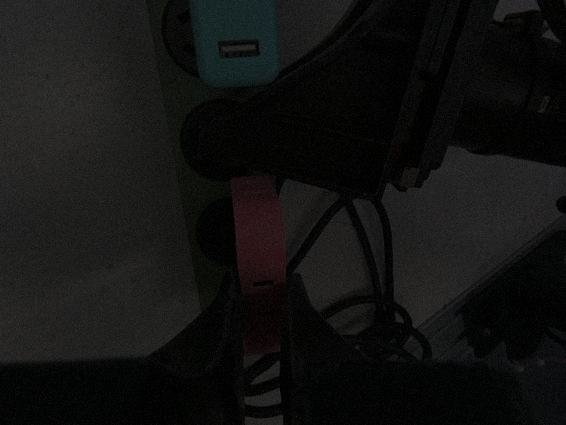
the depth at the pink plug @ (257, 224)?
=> 12.8 cm.
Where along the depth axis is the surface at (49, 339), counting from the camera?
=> 22.1 cm.
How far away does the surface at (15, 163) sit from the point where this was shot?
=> 20.3 cm.
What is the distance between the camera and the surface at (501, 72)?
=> 15.6 cm.
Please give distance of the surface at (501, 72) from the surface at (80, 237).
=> 23.2 cm.
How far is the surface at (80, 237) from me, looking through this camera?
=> 22.2 cm.
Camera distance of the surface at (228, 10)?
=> 11.1 cm.
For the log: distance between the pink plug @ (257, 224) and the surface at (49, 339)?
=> 17.3 cm.
